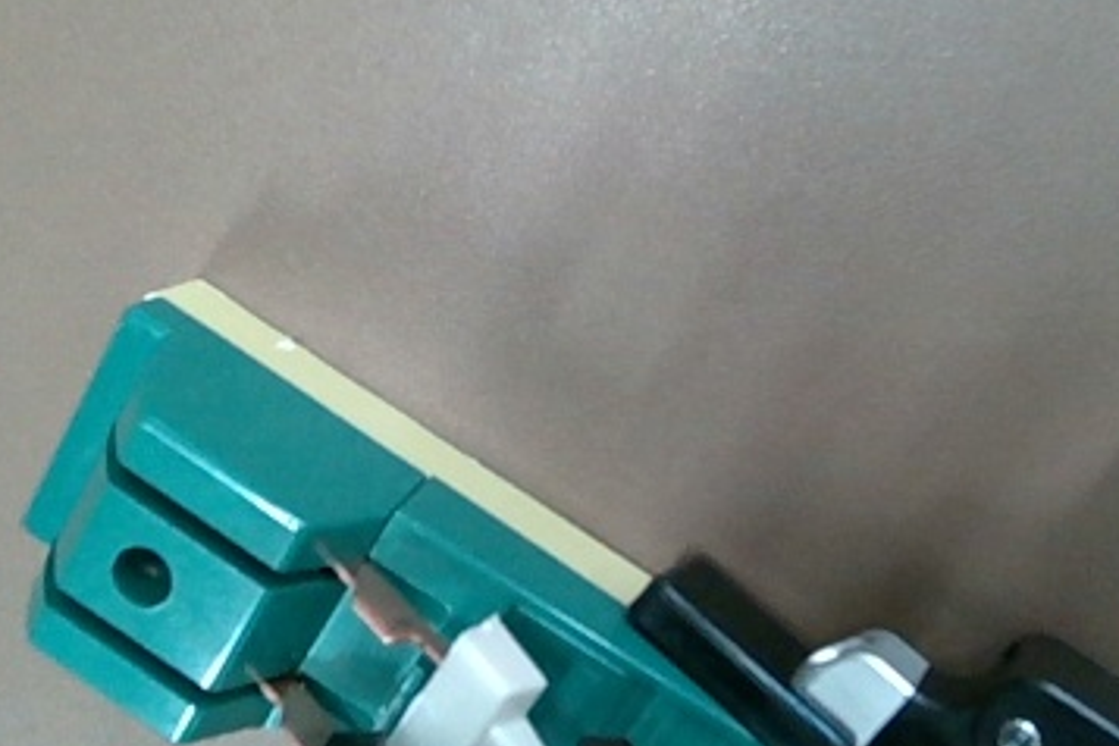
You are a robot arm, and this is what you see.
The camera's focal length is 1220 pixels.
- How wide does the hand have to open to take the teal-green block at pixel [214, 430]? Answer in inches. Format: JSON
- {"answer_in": 1.5}
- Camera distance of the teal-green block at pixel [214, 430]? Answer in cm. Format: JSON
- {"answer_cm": 16.5}
